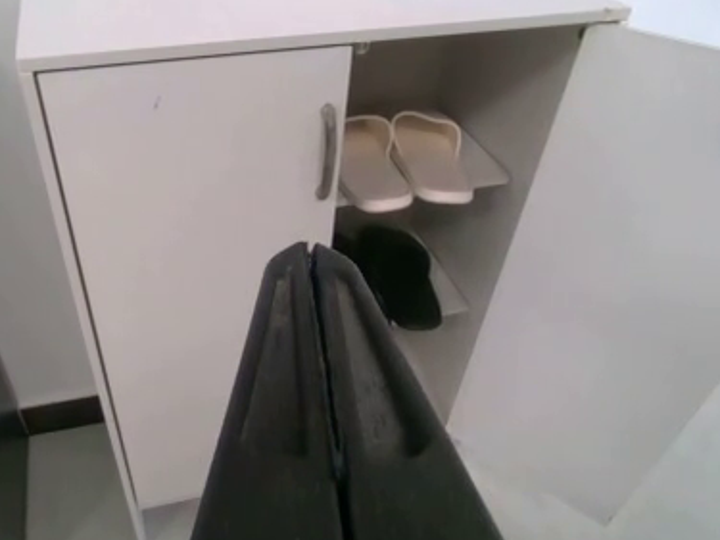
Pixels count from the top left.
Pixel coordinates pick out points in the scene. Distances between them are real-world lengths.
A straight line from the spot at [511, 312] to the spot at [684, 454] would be 554 millimetres long.
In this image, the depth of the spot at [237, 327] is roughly 595 millimetres.
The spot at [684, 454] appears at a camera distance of 1080 millimetres.
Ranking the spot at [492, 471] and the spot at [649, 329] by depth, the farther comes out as the spot at [492, 471].
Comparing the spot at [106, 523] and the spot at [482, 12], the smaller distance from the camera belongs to the spot at [482, 12].
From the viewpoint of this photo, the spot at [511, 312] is 720 millimetres away.
